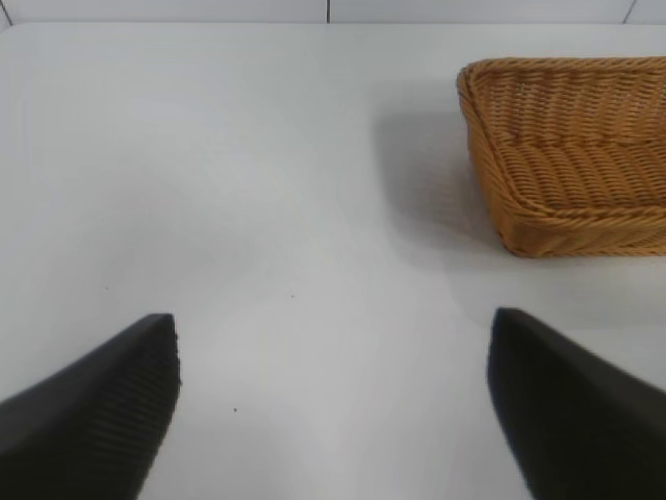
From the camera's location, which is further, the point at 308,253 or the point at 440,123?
the point at 440,123

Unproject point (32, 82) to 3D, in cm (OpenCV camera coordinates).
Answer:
(-33.1, -16.5, 58.5)

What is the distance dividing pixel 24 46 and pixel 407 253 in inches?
20.33

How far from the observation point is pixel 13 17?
67.8 cm

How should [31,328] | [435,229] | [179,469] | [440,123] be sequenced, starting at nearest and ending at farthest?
1. [179,469]
2. [31,328]
3. [435,229]
4. [440,123]

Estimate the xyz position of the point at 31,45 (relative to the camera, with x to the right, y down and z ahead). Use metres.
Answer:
(-0.359, -0.223, 0.633)

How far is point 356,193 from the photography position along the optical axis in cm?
49.7

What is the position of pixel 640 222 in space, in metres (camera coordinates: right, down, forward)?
(0.214, -0.010, 0.386)

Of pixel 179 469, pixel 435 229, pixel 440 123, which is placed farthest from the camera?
pixel 440 123

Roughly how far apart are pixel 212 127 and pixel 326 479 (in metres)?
0.362

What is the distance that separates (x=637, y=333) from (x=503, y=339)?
35.2 centimetres

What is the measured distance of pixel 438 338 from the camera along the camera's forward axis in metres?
0.398

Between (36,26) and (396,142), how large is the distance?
46.9cm

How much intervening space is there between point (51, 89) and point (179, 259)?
0.288 metres

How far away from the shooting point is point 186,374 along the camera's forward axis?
1.210 feet

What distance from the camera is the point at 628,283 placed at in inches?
17.34

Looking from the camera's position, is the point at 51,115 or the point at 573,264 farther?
the point at 51,115

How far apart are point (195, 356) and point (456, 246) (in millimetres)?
230

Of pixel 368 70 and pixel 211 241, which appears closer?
pixel 211 241

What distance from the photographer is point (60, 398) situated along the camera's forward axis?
0.267 ft

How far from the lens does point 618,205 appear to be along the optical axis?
0.479 meters

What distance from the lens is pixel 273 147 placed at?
53.4 centimetres

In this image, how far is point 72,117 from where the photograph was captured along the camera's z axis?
55.0cm
